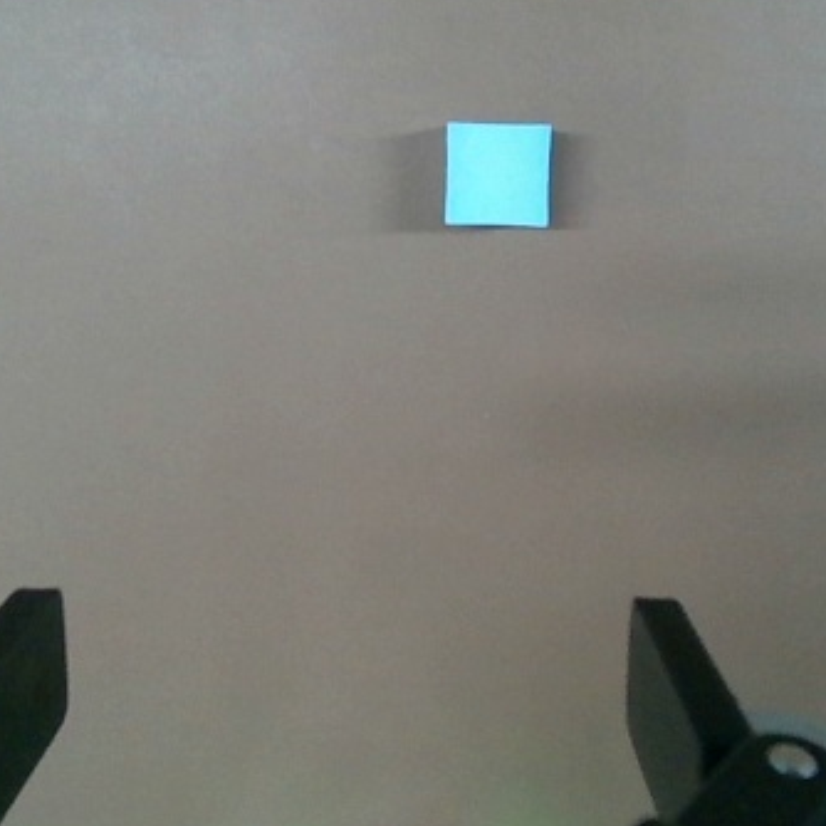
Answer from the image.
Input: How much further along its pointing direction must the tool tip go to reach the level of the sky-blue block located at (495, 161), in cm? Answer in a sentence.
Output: Counting only the direction the gripper points, the sky-blue block located at (495, 161) is ahead of the jaw tips by 40.7 centimeters.
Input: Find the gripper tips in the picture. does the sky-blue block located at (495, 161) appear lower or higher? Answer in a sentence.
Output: In the picture, the sky-blue block located at (495, 161) appears higher than the gripper tips.
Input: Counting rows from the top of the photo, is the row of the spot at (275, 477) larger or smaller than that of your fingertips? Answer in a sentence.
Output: The row number is smaller for the spot at (275, 477).
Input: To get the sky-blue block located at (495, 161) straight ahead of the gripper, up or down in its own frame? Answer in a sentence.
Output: In the gripper's own frame, the vertical direction toward the sky-blue block located at (495, 161) is up.
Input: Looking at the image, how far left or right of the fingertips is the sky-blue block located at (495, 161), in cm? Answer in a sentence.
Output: Seen from the wrist camera, the sky-blue block located at (495, 161) is offset from the fingertips by 6.1 centimeters right.
